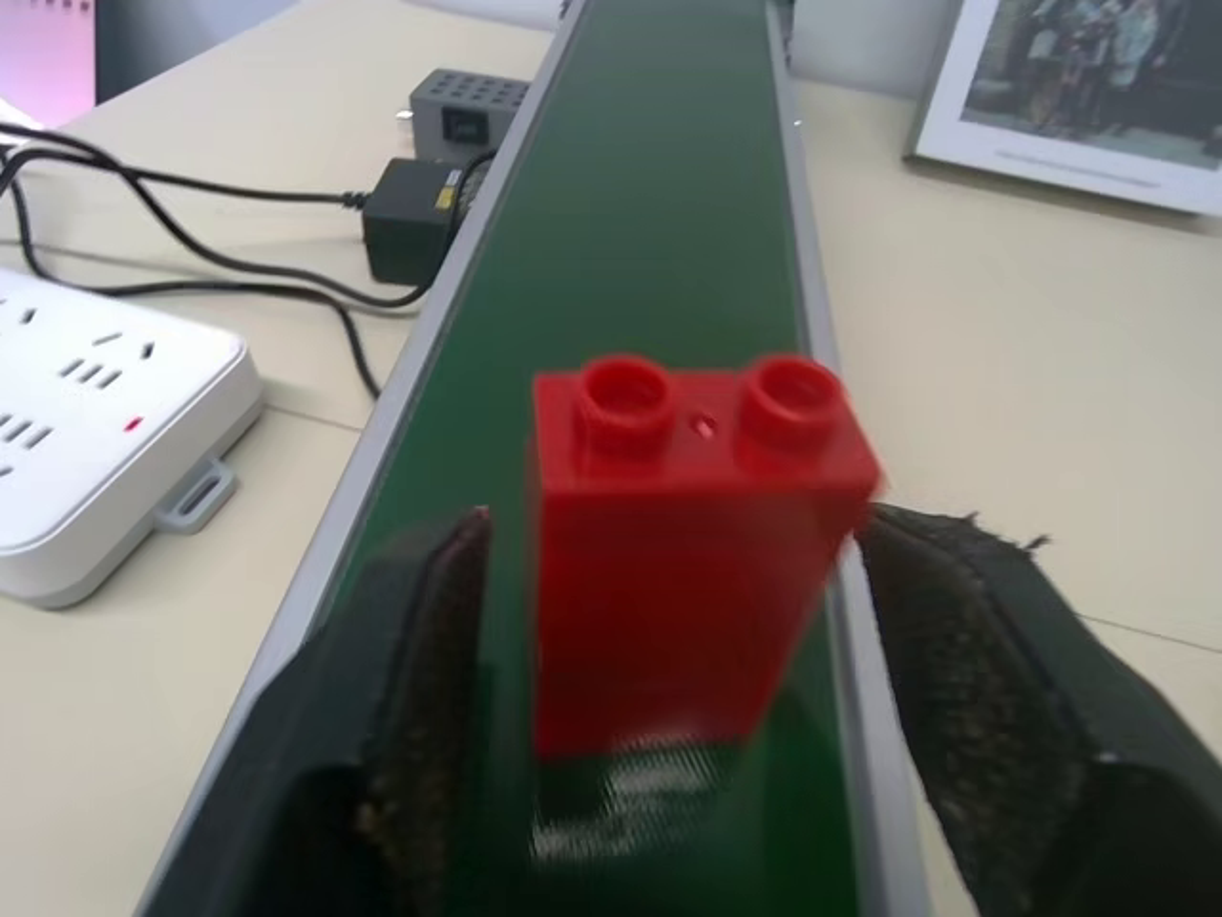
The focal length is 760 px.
In the real world, how wide is the small red rectangular plastic block? Answer: 1.3 inches
Need the farther of the small red rectangular plastic block and the dark green conveyor belt from the camera. Answer: the dark green conveyor belt
